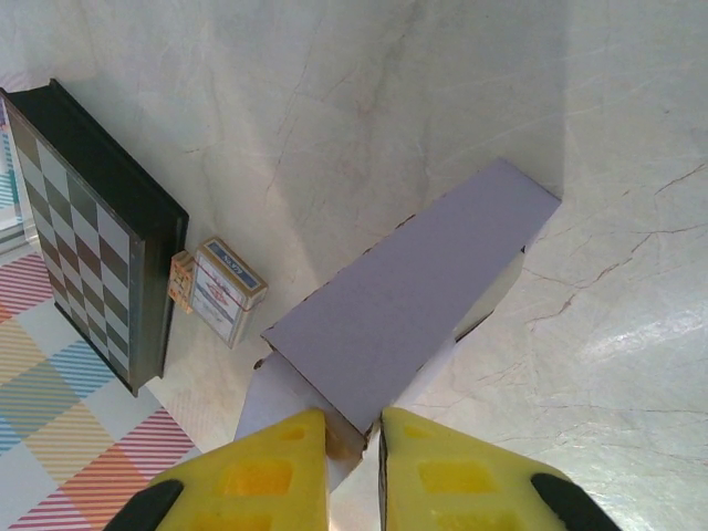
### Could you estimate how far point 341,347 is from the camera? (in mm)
around 98 millimetres

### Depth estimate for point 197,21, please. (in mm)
around 219 millimetres

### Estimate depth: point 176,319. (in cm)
around 42.8 centimetres

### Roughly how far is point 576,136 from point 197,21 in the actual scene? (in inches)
around 7.4 inches

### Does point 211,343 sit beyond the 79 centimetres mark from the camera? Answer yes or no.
no

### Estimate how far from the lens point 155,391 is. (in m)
around 0.602 metres

